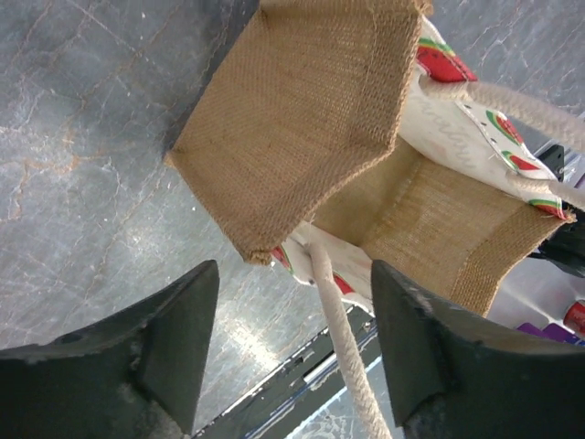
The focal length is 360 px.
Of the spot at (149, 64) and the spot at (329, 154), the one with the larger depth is the spot at (149, 64).
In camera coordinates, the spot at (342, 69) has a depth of 16.2 cm.
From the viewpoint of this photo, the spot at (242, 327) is 35.8 cm away.
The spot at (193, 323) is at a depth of 11.2 cm.
